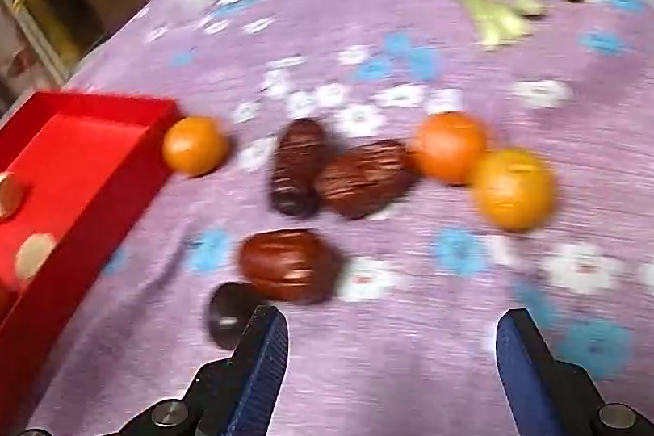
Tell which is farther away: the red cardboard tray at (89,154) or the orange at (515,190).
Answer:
red cardboard tray
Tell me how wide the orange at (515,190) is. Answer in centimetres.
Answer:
3.2
